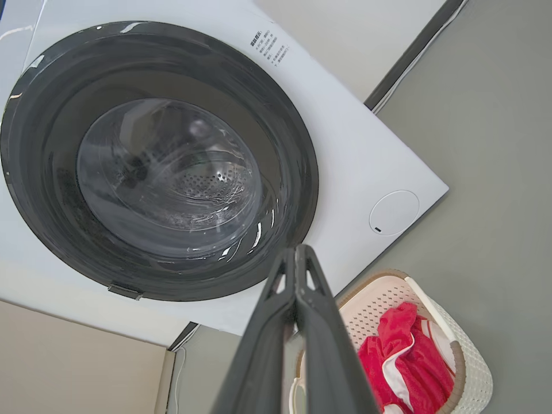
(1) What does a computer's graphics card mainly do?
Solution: A graphics card mainly processes and produces the images shown on a computer's screen.
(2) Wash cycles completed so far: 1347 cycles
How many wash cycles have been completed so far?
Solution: So far, 1347 wash cycles have been completed.
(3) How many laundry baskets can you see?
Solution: I can see one laundry basket.
(4) Tell me which of the basket near (473, 367) and point (23, 46) sits nearer to the lens. Tell me briefly.
Solution: The basket near (473, 367), I think.
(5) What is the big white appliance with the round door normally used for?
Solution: Washing clothes.
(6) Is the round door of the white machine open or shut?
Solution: The round door is shut.
